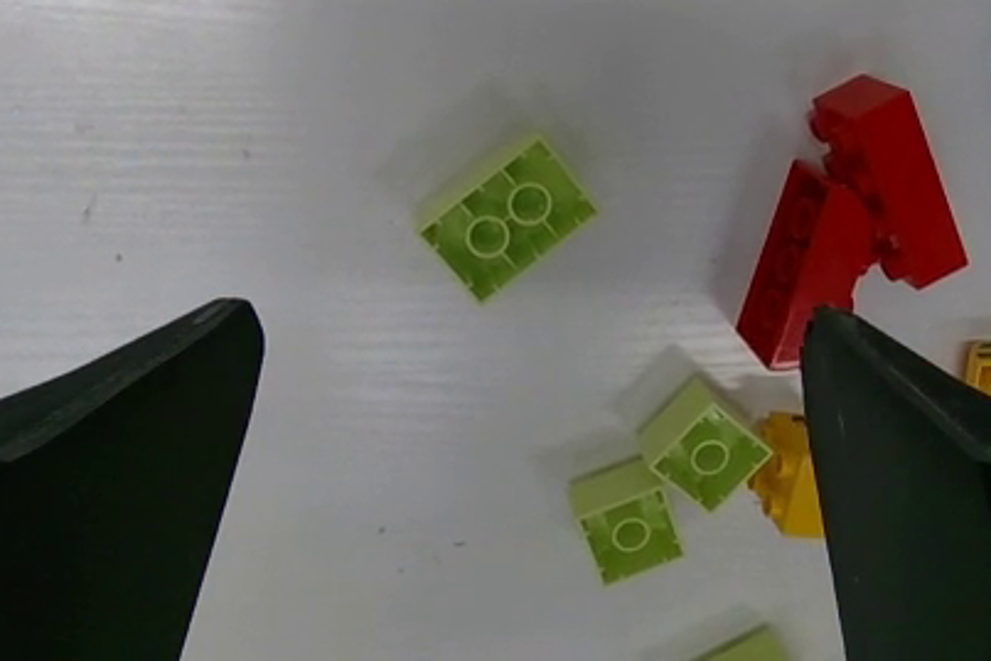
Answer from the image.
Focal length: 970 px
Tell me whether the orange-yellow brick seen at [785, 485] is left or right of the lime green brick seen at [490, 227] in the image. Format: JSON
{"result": "right"}
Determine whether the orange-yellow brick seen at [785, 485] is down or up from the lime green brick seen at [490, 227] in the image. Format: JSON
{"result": "down"}
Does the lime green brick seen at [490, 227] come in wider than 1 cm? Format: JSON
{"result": true}
